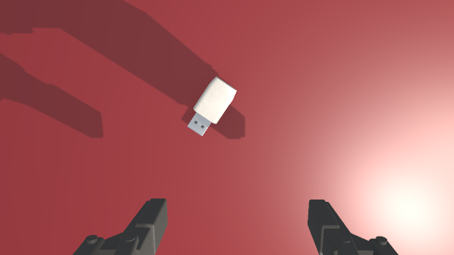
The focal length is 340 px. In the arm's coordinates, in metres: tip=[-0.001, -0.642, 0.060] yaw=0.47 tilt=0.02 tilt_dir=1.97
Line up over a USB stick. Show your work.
USB stick: at (211, 105)
Spot straight below the gripper: (238, 174)
Error right in the image ≈ -0.017 m
Error up in the image ≈ 0.050 m
Image right, in the arm's axes = (cos(yaw), sin(yaw)) = (cos(0.47), sin(0.47)) = (0.892, 0.453)
Image up, in the arm's axes = (-sin(yaw), cos(yaw)) = (-0.453, 0.892)
Move = error right · image right + error up · image up = -0.017 · (0.892, 0.453) + 0.050 · (-0.453, 0.892) = (-0.038, 0.037) m
Goal = tip + move = (-0.001, -0.642) + (-0.038, 0.037) = (-0.039, -0.605) m
Length of the move = √((-0.038)² + 0.037²) = 0.053 m
Lined up already (within 0.02 m)? 0.053 ≥ 0.02, so no
